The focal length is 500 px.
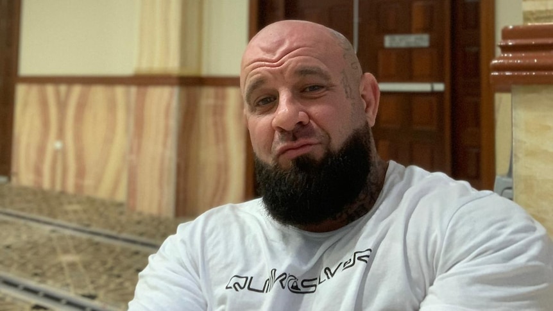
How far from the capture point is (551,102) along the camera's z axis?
104 centimetres

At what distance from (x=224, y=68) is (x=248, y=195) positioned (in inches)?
36.7

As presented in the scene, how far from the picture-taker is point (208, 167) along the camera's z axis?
11.9ft

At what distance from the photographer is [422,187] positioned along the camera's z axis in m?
0.88

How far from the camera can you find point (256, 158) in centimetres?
101

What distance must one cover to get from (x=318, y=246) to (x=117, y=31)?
3553 mm

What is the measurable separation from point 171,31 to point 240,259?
2891 millimetres

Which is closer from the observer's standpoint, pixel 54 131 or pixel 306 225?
pixel 306 225

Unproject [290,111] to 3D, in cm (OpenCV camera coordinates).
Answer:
(3, -8, 90)

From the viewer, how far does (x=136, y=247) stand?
8.95 ft

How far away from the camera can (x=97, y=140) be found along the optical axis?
413 centimetres

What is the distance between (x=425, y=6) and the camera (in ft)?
10.5

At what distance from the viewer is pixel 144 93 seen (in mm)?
3641

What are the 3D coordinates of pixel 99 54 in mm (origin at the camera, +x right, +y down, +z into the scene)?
(-1458, -831, 4117)

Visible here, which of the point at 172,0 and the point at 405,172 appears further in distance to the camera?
the point at 172,0

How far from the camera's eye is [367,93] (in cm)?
105

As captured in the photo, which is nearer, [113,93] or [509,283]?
[509,283]

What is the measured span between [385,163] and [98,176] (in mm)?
3536

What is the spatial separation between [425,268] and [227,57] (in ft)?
9.91

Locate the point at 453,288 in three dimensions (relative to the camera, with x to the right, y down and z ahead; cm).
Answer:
(25, 19, 70)

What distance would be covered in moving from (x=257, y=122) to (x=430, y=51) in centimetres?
252

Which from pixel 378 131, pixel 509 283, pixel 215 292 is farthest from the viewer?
pixel 378 131

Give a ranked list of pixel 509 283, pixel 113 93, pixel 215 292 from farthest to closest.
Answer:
1. pixel 113 93
2. pixel 215 292
3. pixel 509 283
